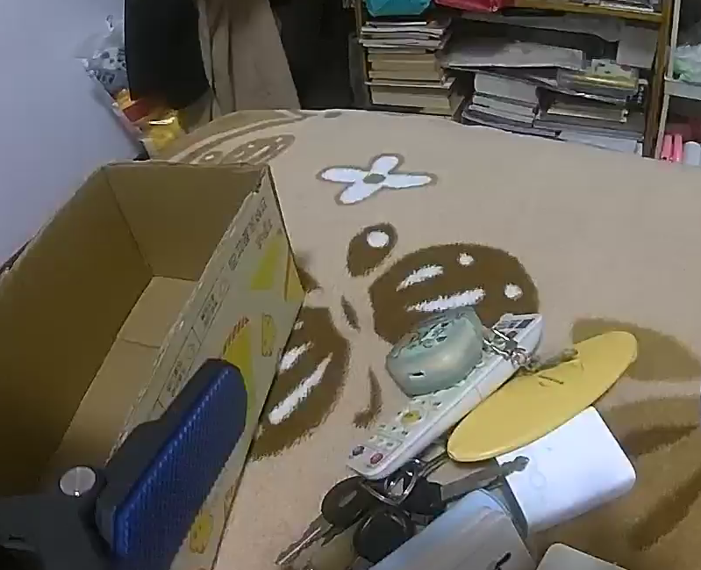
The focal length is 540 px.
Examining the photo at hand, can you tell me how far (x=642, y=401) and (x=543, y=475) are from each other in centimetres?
9.1

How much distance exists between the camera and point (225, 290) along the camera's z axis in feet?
0.895

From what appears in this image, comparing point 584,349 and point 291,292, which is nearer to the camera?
point 584,349

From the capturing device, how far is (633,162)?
468mm

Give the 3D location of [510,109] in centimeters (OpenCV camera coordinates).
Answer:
(35.0, -39.0, 111.9)

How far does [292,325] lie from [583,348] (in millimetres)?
191

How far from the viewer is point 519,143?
520mm

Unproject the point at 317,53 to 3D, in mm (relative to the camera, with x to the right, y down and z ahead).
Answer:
(-98, -552, 1228)

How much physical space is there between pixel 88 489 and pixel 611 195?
46.1 cm

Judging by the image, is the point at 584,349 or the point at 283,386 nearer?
the point at 584,349

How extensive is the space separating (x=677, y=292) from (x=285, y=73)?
1.046 m

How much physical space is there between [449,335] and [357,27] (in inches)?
40.63

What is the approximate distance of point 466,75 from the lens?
1.147 meters

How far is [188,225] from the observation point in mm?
367

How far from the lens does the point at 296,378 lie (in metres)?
0.346

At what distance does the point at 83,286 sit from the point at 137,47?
2.983 feet

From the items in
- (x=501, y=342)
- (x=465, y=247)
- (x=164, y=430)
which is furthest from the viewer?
(x=465, y=247)

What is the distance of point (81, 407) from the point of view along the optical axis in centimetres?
34.4

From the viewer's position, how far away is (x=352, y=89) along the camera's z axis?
125.2cm

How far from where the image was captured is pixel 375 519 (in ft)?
0.834

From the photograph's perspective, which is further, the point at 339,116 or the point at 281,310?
the point at 339,116

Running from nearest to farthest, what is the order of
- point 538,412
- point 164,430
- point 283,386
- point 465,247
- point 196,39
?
point 164,430, point 538,412, point 283,386, point 465,247, point 196,39

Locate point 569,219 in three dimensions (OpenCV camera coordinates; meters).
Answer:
(0.180, -0.052, 0.416)
